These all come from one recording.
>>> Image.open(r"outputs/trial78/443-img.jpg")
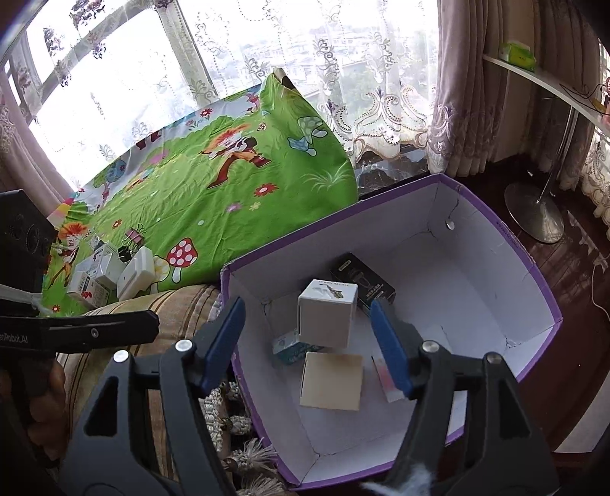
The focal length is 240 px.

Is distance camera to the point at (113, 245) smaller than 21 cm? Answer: no
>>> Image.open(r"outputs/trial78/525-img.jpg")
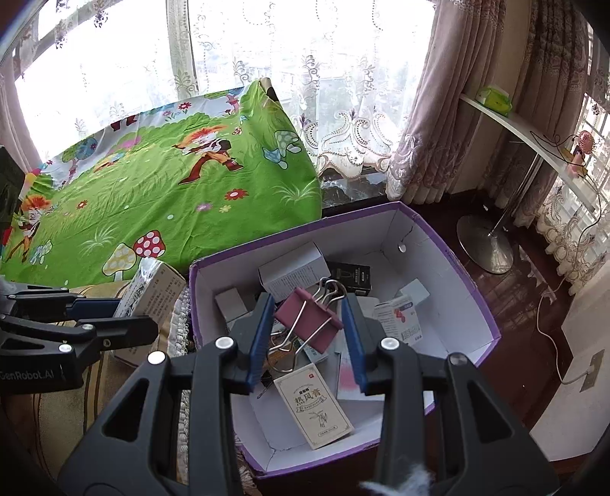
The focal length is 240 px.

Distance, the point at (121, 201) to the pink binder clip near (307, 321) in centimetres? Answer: about 43.1 cm
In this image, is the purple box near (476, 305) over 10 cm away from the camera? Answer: yes
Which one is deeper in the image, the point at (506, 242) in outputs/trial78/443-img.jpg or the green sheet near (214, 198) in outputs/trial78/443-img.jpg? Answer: the green sheet near (214, 198) in outputs/trial78/443-img.jpg
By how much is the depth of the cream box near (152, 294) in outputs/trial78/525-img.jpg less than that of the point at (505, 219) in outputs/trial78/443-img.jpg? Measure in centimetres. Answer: 70.7 cm
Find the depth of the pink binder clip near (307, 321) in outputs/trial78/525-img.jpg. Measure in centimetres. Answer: about 10.7 cm
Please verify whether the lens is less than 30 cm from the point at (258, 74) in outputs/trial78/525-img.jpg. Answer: no
